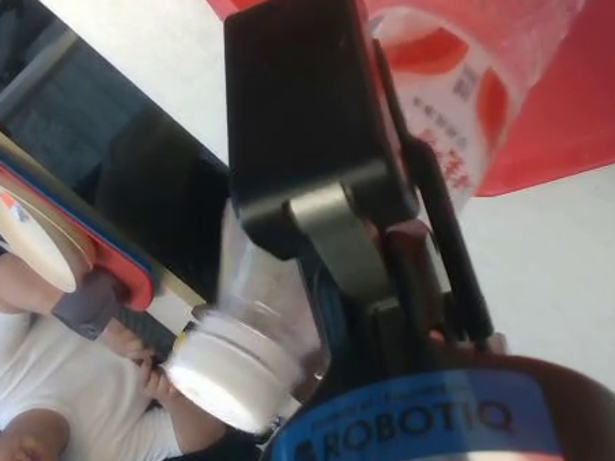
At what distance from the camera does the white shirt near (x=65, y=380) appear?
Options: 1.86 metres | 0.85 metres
1.86 metres

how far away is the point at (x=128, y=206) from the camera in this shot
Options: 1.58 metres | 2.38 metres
1.58 metres

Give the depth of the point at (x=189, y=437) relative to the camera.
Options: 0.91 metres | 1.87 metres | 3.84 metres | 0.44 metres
1.87 metres

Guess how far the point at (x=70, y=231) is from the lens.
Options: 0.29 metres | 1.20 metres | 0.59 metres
1.20 metres

